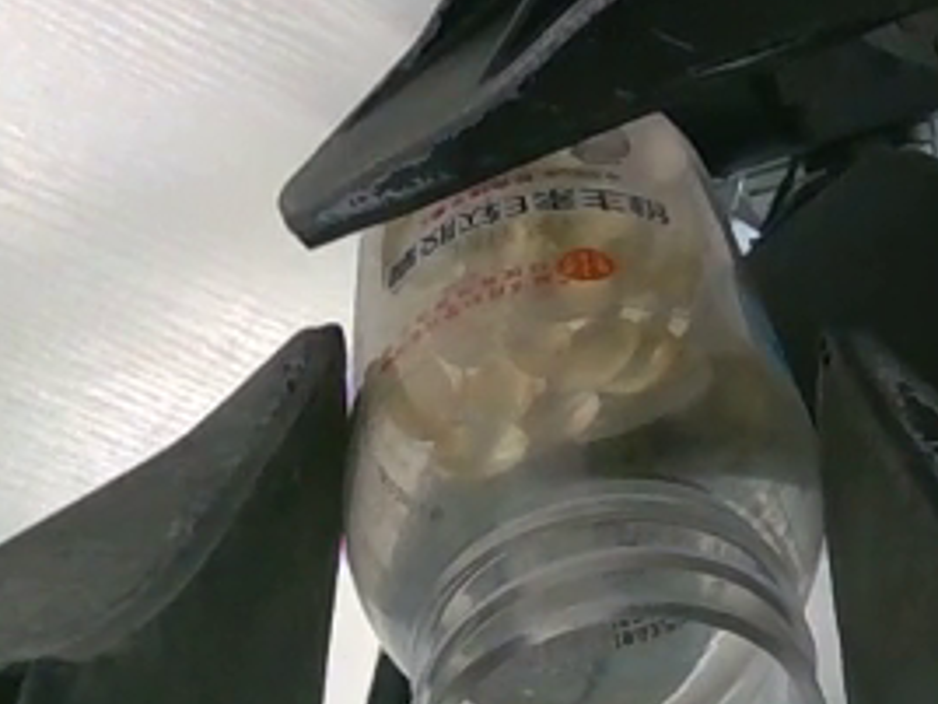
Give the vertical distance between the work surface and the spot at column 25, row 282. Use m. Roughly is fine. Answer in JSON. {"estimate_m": 0.00}
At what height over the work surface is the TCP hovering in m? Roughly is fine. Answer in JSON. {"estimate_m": 0.28}
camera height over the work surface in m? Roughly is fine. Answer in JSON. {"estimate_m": 0.39}
